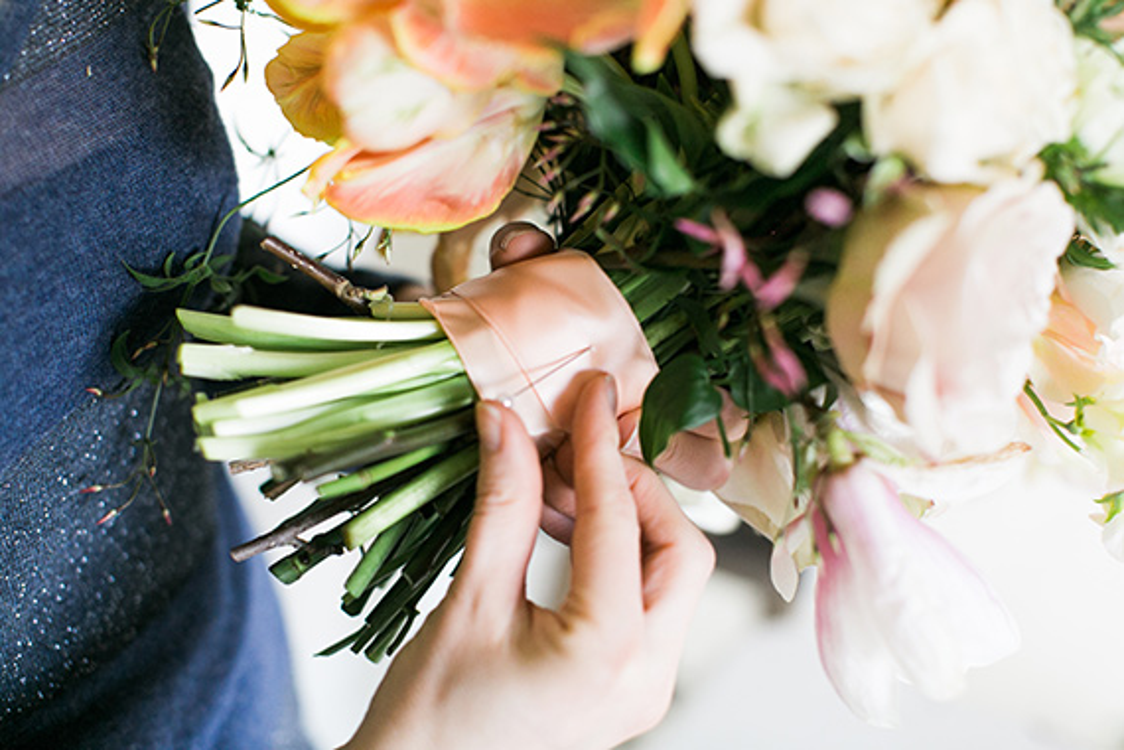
The distance between the lens and the bundle of stems is 40.7 cm.
From the camera's viewpoint, the farther of the cream rose near (949, 306) and the green stem near (344, 425) is the green stem.
The distance between the lens and the blush silk ribbon is 41.5 cm.
For pixel (142, 14) versus pixel (519, 328), the deeper object is pixel (142, 14).
The 3D distance between the cream rose near (949, 306) and the blush silk ribbon near (545, 338) comes to 13.7 cm.
In this image, the depth of pixel (941, 38) is roughly 32.1 cm.
